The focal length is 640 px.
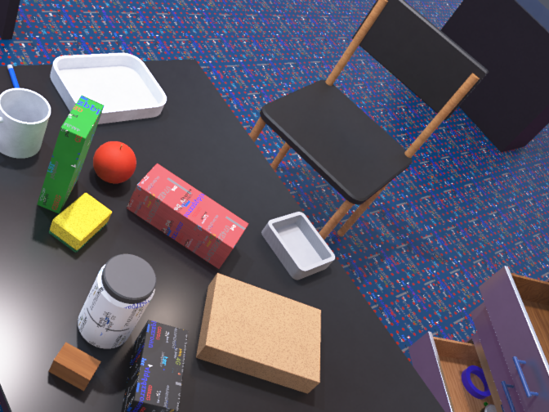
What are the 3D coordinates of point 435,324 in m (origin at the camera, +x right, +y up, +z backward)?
(0.607, -0.448, -2.427)

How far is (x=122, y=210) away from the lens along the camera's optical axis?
3.740ft

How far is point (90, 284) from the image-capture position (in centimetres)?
101.4

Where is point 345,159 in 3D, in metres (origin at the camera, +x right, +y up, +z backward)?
(0.223, 0.146, -2.026)

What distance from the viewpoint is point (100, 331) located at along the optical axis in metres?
0.92

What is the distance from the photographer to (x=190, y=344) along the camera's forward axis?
1.03m

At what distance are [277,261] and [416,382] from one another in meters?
0.34

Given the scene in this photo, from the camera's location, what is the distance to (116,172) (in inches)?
44.34

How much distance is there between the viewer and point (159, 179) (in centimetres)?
113.8

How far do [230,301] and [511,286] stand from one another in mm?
985

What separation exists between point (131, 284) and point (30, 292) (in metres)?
0.19

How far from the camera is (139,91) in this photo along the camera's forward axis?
1368 millimetres

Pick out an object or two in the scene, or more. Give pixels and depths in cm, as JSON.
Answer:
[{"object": "mug", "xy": [15, 132], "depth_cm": 106.2}, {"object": "jar", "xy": [117, 301], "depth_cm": 86.7}, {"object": "sponge", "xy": [80, 222], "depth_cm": 103.6}]

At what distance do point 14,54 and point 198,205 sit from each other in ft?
5.09

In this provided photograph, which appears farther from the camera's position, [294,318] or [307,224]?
[307,224]

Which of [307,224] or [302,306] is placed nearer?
[302,306]

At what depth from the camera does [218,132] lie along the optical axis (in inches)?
55.37
